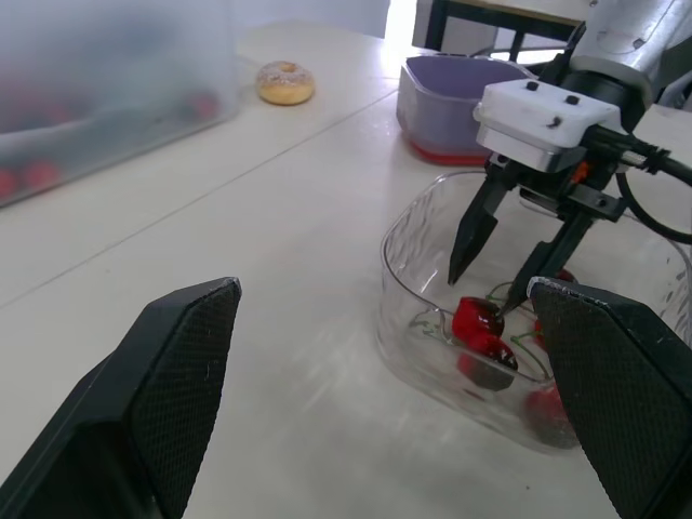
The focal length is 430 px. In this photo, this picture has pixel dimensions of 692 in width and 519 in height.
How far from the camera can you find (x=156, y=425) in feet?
0.199

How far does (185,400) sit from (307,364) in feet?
0.613

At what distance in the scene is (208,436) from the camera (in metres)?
0.078

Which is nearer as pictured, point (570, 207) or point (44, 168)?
point (570, 207)

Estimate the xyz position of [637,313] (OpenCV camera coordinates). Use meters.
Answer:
(0.049, 0.009, 0.072)

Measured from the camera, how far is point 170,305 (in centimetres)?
7.5

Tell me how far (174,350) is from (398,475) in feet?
0.569

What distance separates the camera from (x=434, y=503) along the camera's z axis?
7.68 inches

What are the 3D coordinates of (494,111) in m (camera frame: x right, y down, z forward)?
(0.066, -0.066, 0.190)

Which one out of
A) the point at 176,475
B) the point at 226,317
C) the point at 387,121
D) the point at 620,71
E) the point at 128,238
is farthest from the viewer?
the point at 387,121

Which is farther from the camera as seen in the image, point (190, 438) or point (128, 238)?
point (128, 238)

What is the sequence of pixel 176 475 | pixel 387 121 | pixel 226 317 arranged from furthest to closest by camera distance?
pixel 387 121 → pixel 226 317 → pixel 176 475

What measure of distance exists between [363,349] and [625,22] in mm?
224

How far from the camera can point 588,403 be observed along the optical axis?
0.078m

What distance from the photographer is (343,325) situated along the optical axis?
275 mm

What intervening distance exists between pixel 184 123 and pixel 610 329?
1.571ft

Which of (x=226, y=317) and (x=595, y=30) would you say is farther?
(x=595, y=30)

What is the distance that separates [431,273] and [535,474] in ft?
0.475

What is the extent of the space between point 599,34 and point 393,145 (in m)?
0.276

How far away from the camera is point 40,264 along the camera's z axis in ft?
0.998

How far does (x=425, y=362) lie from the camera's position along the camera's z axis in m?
0.251

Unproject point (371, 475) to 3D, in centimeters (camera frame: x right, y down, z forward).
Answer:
(1.1, 10.4, 20.4)

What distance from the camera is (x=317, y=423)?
0.732 ft
